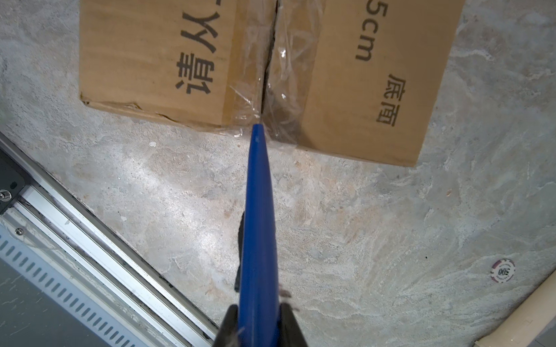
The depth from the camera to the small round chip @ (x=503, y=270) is 41.3 cm.
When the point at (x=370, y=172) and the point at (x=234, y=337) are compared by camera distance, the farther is the point at (x=370, y=172).
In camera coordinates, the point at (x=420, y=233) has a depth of 38.1 cm.
